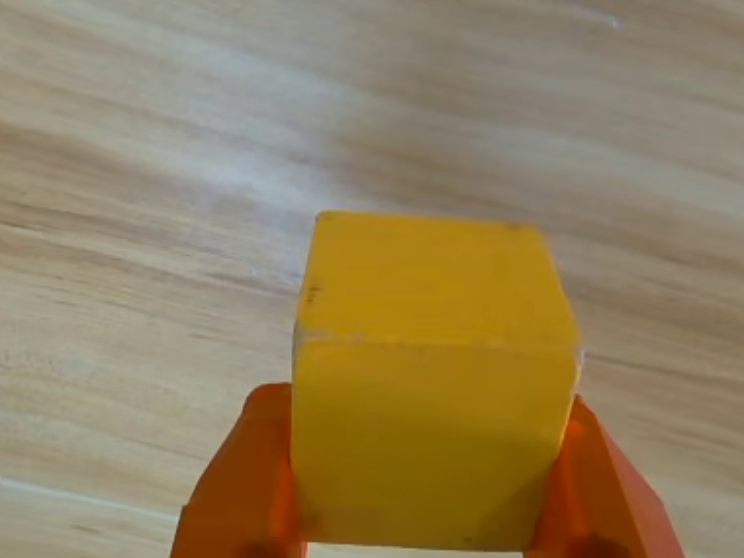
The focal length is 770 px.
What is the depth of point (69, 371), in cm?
25.2
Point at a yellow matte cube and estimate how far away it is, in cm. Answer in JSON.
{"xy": [437, 333], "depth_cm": 11.1}
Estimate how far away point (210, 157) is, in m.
0.221
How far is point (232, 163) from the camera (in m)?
0.221
